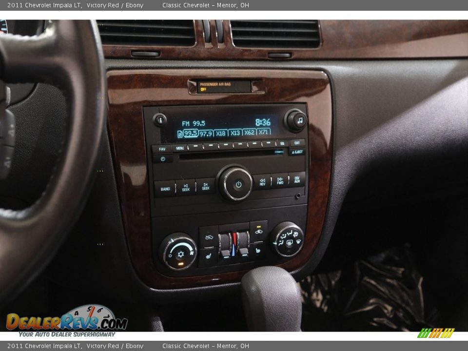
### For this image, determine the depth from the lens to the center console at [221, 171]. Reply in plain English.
I'd estimate 82 cm.

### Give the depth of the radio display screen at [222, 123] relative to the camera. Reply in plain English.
Maybe 82 cm.

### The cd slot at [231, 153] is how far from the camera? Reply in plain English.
Approximately 83 cm.

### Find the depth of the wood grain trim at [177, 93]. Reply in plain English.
Roughly 80 cm.

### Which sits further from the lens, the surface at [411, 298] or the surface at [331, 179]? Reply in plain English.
The surface at [411, 298] is more distant.

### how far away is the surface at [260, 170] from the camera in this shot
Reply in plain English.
The depth is 84 cm.

